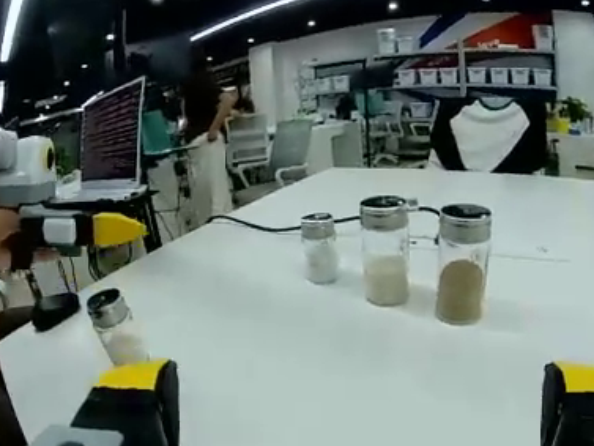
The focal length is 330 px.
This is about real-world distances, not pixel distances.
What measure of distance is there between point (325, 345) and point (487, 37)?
5.534 meters

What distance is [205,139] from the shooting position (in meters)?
2.001

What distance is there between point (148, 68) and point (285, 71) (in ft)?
15.719

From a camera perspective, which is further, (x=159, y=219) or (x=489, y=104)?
(x=159, y=219)

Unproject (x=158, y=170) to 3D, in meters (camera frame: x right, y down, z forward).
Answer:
(-0.931, -0.333, 2.051)

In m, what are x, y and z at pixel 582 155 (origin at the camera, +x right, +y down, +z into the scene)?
(3.591, -0.889, 3.011)

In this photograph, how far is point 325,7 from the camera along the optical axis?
4.891m

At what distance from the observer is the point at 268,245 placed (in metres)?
0.612

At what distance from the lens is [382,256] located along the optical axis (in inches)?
14.21

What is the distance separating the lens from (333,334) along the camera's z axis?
0.345 metres

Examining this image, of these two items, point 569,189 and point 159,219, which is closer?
point 569,189

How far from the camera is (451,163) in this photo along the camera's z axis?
1121 mm

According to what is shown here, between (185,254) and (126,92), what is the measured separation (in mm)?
412

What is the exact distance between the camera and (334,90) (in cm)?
545.9

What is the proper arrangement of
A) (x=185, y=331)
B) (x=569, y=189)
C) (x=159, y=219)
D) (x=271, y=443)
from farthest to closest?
(x=159, y=219)
(x=569, y=189)
(x=185, y=331)
(x=271, y=443)

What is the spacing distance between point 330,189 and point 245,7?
457.8 centimetres

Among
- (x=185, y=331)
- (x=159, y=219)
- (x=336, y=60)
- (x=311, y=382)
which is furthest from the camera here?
(x=336, y=60)

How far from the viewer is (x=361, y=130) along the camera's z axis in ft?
14.202

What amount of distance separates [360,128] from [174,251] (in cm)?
400.4

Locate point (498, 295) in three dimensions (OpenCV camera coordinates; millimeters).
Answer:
(244, 92, 346)

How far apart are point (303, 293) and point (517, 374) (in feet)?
0.931

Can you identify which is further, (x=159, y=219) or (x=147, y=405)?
(x=159, y=219)

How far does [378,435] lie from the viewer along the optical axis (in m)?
0.212
